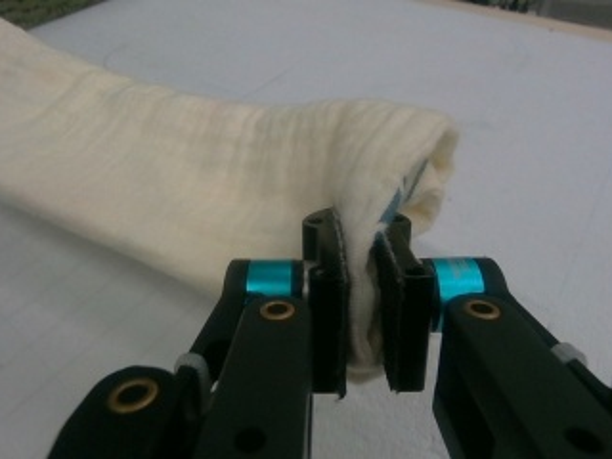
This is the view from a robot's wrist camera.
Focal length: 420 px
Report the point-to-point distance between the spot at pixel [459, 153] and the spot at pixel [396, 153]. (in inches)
approx. 5.2 inches
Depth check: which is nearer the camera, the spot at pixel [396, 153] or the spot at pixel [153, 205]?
the spot at pixel [396, 153]
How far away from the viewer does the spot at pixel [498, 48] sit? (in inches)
approx. 12.1 inches
